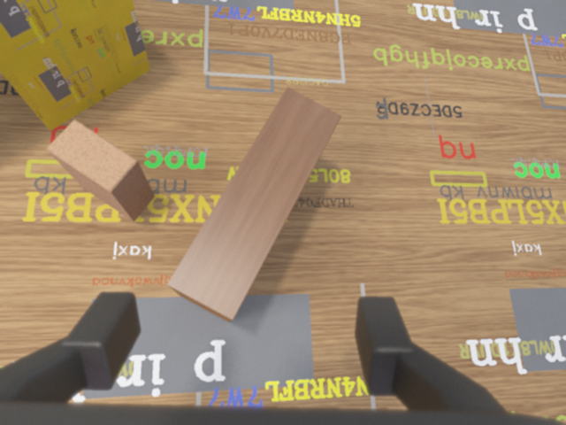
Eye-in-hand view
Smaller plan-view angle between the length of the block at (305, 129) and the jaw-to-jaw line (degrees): 64 deg
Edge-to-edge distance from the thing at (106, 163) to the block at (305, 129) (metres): 0.049 m
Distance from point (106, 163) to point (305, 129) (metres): 0.110 m
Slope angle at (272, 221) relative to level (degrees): 0 deg
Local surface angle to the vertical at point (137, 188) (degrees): 0 deg
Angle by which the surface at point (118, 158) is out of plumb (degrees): 90 deg
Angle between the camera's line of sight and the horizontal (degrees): 71 deg
